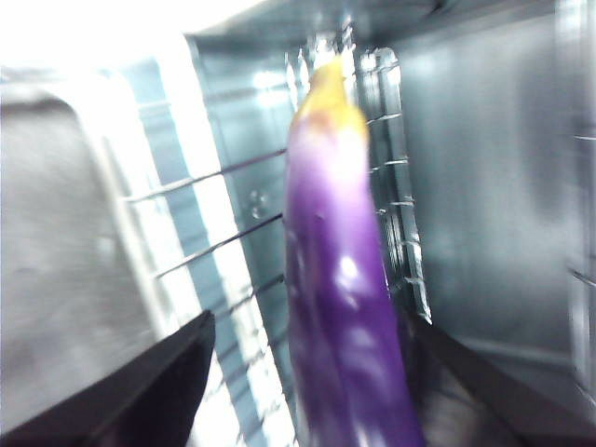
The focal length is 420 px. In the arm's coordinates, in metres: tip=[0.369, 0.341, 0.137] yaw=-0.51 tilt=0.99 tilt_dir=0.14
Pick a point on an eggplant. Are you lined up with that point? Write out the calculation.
Eggplant: pixel (340, 279)
Where the gripper would land if it went straight down: (308, 323)
Gap right in the picture ≈ 0.002 m
Gap up in the picture ≈ 0.013 m
Picture right, in the arm's axes = (cos(yaw), sin(yaw)) = (cos(-0.51), sin(-0.51)) = (0.873, -0.488)
Picture up, in the arm's axes = (-sin(yaw), cos(yaw)) = (0.488, 0.873)
Move = gap right × picture right + gap up × picture up = 0.002 × (0.873, -0.488) + 0.013 × (0.488, 0.873) = (0.008, 0.010) m
New position = tip + move = (0.369, 0.341) + (0.008, 0.010) = (0.377, 0.351) m
Length of the move = √(0.008² + 0.010²) = 0.013 m
Lined up (within 0.02 m)? 0.013 < 0.02, so yes
